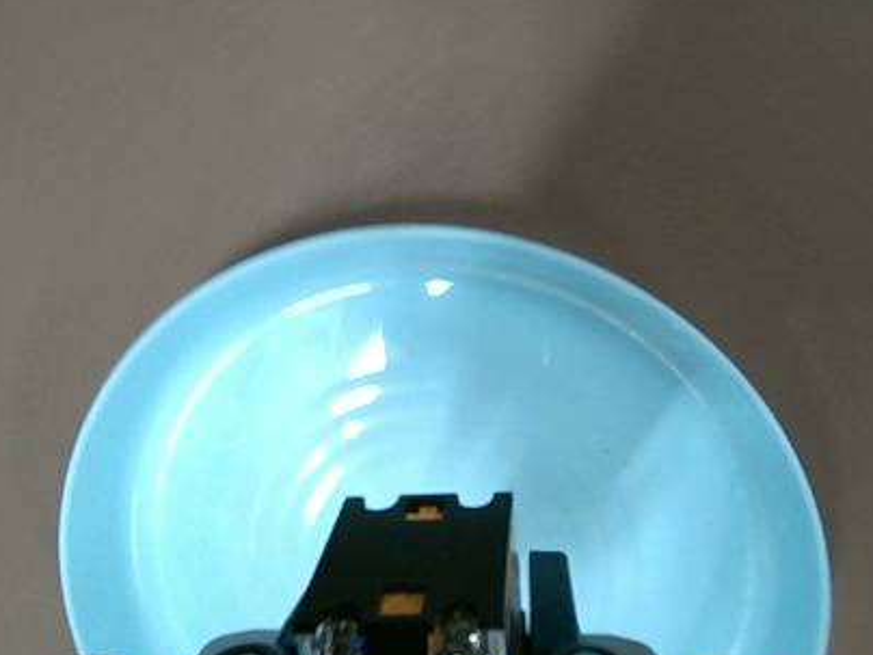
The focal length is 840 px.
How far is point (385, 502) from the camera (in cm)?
20.3
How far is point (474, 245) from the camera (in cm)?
17.7
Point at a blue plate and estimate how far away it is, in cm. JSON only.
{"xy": [381, 364], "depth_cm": 19.2}
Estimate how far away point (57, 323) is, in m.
0.206
